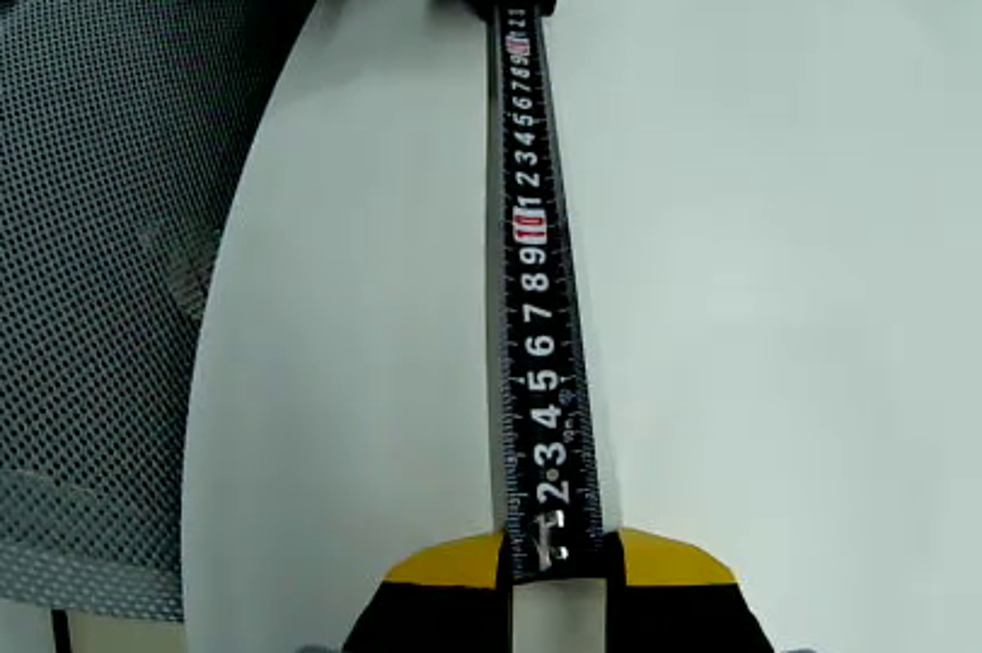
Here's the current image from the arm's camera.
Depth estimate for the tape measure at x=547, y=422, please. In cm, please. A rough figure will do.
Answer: 12 centimetres.
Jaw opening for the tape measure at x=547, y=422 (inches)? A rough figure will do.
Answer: 1 inch.
